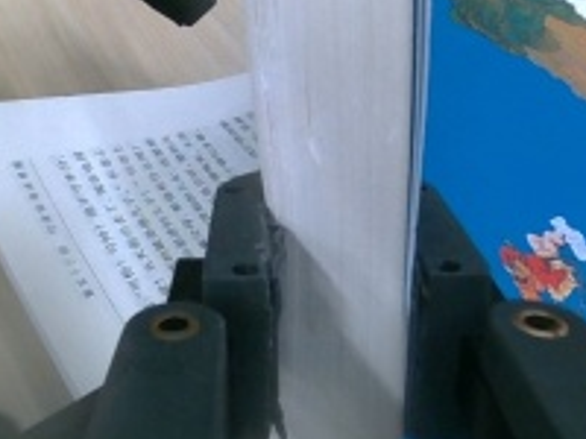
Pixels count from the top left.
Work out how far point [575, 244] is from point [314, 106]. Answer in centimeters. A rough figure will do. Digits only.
20
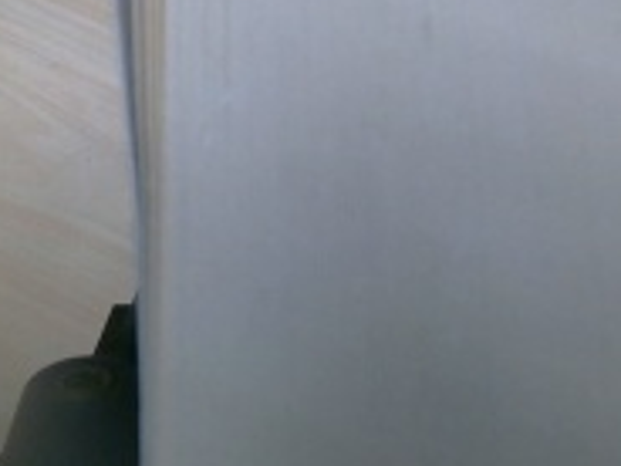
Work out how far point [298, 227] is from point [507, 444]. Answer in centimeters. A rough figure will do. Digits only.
3
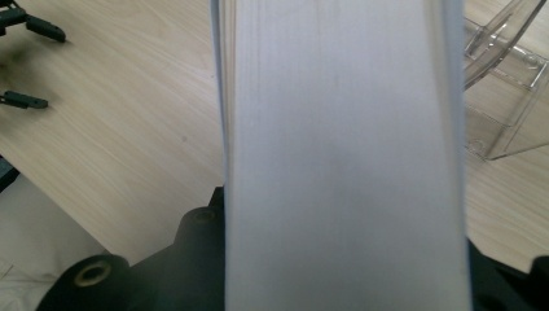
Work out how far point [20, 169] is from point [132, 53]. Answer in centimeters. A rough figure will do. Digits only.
20
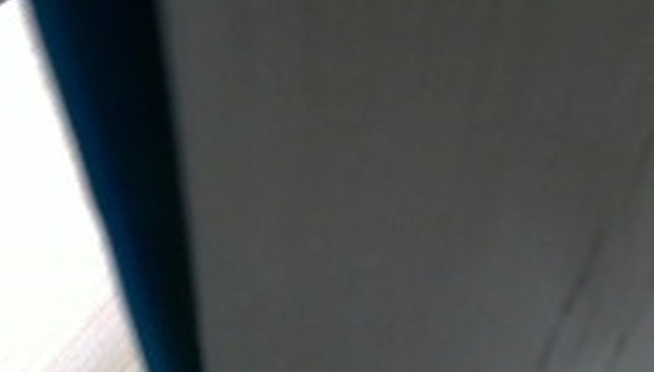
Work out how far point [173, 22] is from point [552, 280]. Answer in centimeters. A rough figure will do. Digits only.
3
